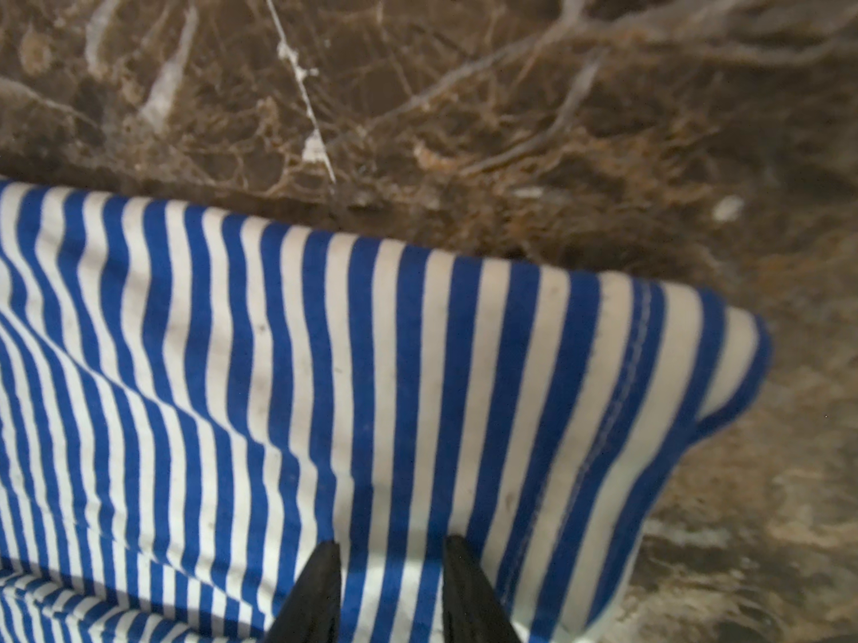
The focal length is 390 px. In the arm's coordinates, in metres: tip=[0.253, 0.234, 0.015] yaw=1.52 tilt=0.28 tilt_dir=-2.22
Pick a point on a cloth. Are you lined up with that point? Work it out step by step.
Cloth: at (153, 392)
Spot straight below the gripper: (393, 560)
Error right in the image ~ -0.063 m
Error up in the image ~ 0.035 m
Image right, in the arm's axes = (cos(yaw), sin(yaw)) = (cos(1.52), sin(1.52)) = (0.051, 0.999)
Image up, in the arm's axes = (-sin(yaw), cos(yaw)) = (-0.999, 0.051)
Move = error right * image right + error up * image up = -0.063 * (0.051, 0.999) + 0.035 * (-0.999, 0.051) = (-0.038, -0.061) m
New position = tip + move = (0.253, 0.234) + (-0.038, -0.061) = (0.215, 0.173) m
Distance to move = sqrt((-0.038)**2 + (-0.061)**2) = 0.072 m
Lined up (within 0.02 m)? 0.072 >= 0.02, so no
